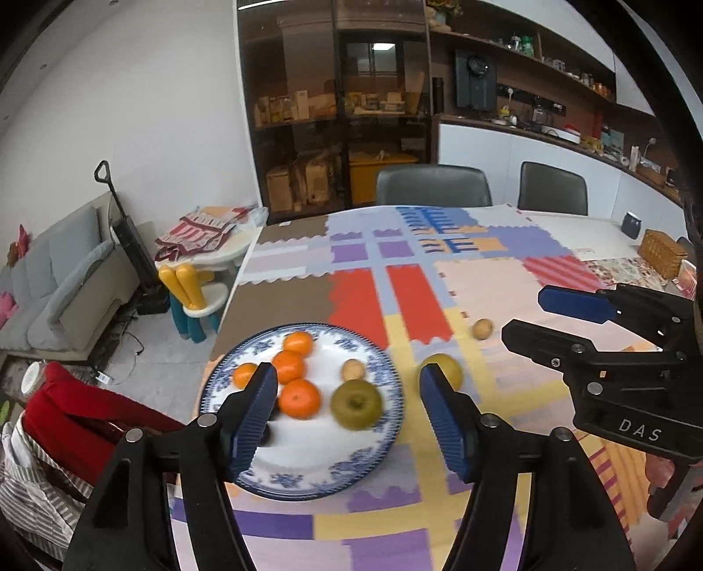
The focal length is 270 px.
[request] In the actual world, the green round fruit @ (x=356, y=403) is how far from the small brown fruit @ (x=353, y=370), in centimeters?
[reply] ~5.4 centimeters
[request] In the actual world, the blue-patterned plate @ (x=308, y=444) is how far from the patchwork cloth @ (x=413, y=281), in centimeters?
[reply] ~29.0 centimeters
[request] In the actual world, the point at (x=175, y=205) is how far from the point at (x=496, y=239), in centimeters?
[reply] ~173.7 centimeters
[request] In the actual world, the point at (x=229, y=219) is how far from the point at (x=394, y=239), in centimeters?
[reply] ~107.5 centimeters
